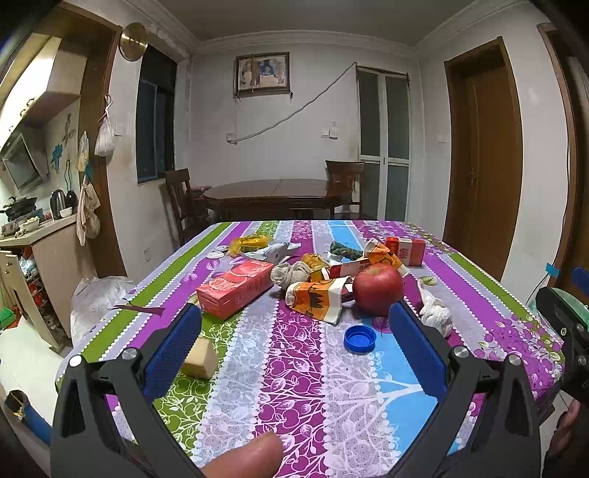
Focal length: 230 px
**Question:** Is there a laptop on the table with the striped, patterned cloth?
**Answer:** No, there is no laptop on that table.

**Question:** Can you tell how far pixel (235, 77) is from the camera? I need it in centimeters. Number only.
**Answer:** 189.2

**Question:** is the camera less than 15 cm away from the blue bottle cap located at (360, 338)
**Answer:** No

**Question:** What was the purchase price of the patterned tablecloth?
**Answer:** The price of the tablecloth cannot be determined from the photo.

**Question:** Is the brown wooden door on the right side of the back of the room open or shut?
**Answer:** The brown wooden door appears to be shut.

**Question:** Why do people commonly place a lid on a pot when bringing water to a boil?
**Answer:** A lid traps heat and steam, which helps the water boil sooner.

